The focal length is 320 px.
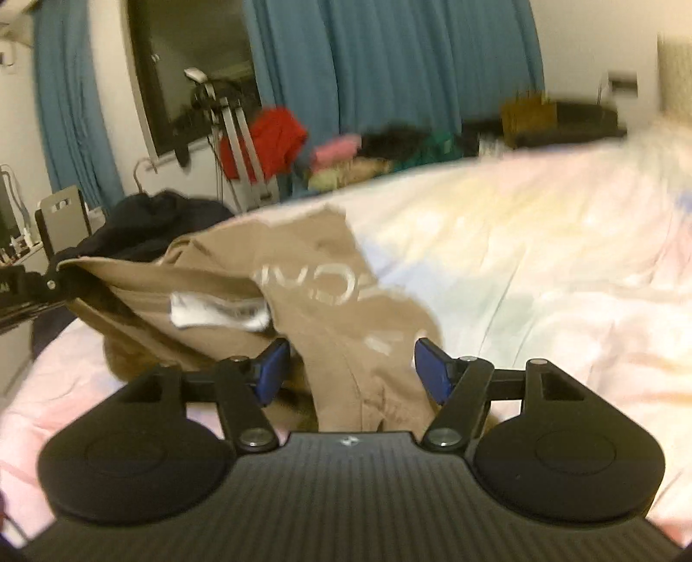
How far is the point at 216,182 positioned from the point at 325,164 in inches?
25.97

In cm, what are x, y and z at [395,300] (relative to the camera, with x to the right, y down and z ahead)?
(4.1, 2.9, 30.1)

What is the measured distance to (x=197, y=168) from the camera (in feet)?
5.078

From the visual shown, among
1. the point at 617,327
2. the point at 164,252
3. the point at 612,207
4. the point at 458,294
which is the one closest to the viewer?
the point at 617,327

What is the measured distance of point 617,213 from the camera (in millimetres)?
365

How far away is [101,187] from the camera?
1.403 meters

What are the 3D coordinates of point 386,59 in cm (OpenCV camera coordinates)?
(17.2, -104.2, 134.3)

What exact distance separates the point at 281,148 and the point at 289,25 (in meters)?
0.690

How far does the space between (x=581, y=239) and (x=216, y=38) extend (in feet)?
6.366

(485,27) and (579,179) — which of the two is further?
(485,27)

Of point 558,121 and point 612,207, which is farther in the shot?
point 558,121

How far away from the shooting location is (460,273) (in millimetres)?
350

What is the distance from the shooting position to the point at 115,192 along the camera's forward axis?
4.753 ft

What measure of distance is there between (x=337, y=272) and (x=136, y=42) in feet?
6.795

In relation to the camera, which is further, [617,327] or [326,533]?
[617,327]

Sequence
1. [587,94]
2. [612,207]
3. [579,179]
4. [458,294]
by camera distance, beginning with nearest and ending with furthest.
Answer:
[458,294]
[612,207]
[579,179]
[587,94]

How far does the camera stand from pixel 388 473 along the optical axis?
4.8cm

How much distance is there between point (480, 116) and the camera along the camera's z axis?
1.514 metres

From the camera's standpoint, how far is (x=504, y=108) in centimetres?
131.3

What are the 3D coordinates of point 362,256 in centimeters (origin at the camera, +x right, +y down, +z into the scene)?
(1.2, -1.6, 38.6)

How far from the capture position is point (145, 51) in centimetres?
127.6

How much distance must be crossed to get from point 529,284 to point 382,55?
149.0 cm

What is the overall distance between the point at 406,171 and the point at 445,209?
31.35 inches
